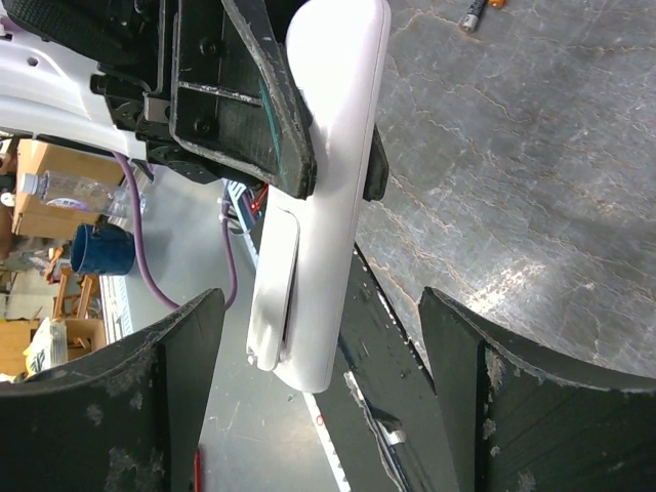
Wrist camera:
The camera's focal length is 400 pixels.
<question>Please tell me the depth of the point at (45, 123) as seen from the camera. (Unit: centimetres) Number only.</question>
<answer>32</answer>
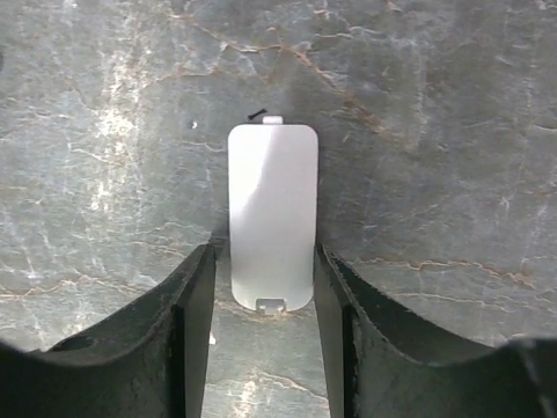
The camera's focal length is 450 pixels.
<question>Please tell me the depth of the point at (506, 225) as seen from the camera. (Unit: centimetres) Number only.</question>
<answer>15</answer>
